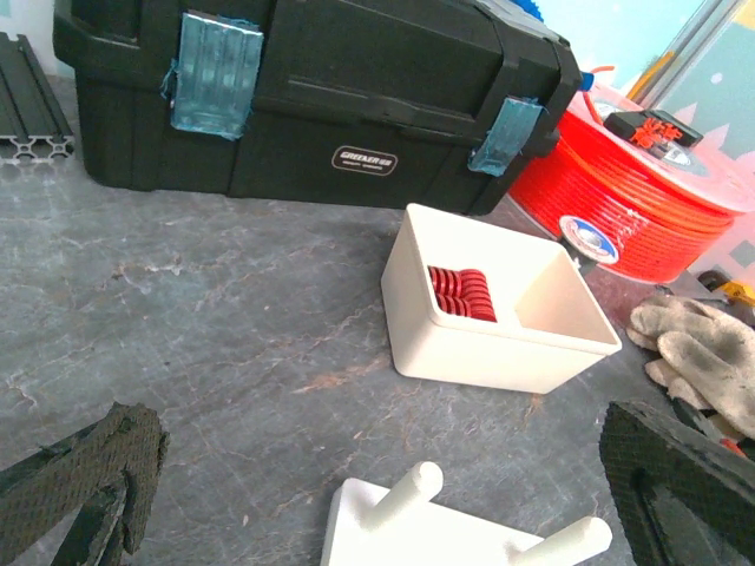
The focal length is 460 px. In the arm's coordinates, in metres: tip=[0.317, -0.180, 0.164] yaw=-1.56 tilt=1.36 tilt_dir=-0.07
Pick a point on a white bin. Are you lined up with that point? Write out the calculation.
White bin: at (499, 354)
Going straight down, the gripper lands: below the picture
Gap right in the picture ≈ 0.116 m
Gap up in the picture ≈ 0.156 m
Picture right, in the arm's axes = (cos(yaw), sin(yaw)) = (cos(-1.56), sin(-1.56)) = (0.011, -1.000)
Picture up, in the arm's axes = (-sin(yaw), cos(yaw)) = (1.000, 0.011)
Move = gap right × picture right + gap up × picture up = 0.116 × (0.011, -1.000) + 0.156 × (1.000, 0.011) = (0.157, -0.114) m
Goal = tip + move = (0.317, -0.180) + (0.157, -0.114) = (0.474, -0.294) m
Length of the move = √(0.157² + (-0.114)²) = 0.194 m
Lined up (within 0.02 m)? 0.194 ≥ 0.02, so no
